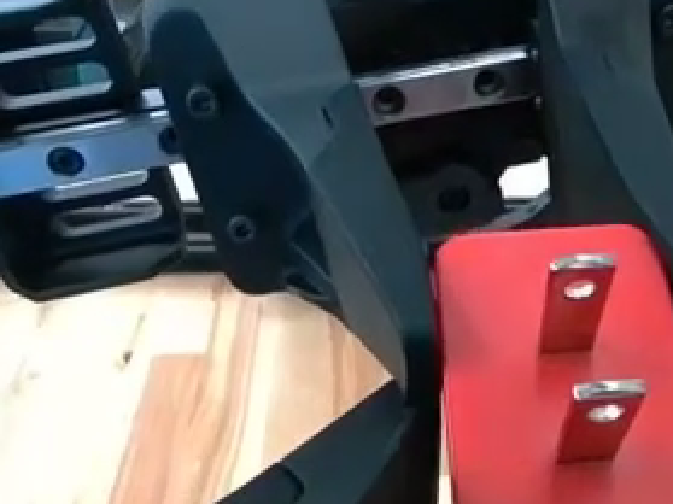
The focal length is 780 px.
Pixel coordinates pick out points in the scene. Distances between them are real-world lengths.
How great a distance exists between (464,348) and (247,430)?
16.43 inches

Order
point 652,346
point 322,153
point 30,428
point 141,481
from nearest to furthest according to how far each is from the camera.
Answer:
point 652,346, point 322,153, point 141,481, point 30,428

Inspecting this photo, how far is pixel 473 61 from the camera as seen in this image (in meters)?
0.16

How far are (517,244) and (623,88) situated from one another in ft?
0.12

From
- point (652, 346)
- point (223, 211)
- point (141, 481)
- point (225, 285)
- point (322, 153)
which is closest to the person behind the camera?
point (652, 346)

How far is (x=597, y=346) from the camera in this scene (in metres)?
0.09

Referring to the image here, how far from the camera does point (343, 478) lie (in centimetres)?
7.4

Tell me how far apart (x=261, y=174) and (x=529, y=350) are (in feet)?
0.24

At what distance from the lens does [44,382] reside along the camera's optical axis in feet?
1.78

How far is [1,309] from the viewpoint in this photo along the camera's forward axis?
0.61m

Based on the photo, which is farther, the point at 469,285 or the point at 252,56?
the point at 252,56

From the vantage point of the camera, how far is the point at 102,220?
184mm

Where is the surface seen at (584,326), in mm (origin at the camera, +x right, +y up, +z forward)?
(29, -9, 88)

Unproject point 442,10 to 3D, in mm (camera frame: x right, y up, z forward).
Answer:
(22, 50, 163)

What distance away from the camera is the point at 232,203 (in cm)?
15.4

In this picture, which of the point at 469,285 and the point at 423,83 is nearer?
the point at 469,285

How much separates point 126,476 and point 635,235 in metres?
0.42

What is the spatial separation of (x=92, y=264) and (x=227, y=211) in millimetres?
45

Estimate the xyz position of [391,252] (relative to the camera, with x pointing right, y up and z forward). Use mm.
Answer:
(8, 0, 105)

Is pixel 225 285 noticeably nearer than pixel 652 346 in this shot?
No

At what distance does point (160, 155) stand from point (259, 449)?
339 millimetres

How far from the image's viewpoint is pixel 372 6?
0.16 m

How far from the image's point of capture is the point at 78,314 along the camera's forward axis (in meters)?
0.60
